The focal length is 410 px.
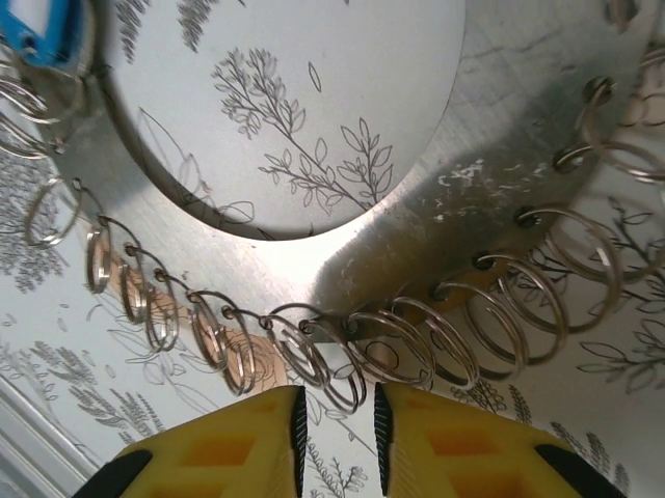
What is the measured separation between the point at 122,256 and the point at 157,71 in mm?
56

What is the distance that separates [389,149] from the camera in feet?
0.271

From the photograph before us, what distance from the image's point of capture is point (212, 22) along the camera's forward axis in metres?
0.087

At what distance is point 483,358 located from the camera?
91mm

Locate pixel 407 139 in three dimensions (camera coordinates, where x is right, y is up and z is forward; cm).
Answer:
(1.4, 2.2, 8.1)

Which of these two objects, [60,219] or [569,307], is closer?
[569,307]

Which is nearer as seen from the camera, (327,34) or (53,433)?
(327,34)

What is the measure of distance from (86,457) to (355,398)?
142 mm

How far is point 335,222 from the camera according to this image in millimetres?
93

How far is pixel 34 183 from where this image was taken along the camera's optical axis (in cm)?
12.6

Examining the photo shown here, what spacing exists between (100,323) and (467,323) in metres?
0.121

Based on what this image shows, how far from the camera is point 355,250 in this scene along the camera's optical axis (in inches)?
3.66

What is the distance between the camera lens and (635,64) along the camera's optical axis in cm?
6.3

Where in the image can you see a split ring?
(352, 378)

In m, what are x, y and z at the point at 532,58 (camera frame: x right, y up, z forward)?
(0.034, 0.032, 0.068)

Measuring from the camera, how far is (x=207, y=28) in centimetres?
8.8

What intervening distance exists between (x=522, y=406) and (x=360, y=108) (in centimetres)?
7.5

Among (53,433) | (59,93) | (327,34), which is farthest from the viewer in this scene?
(53,433)
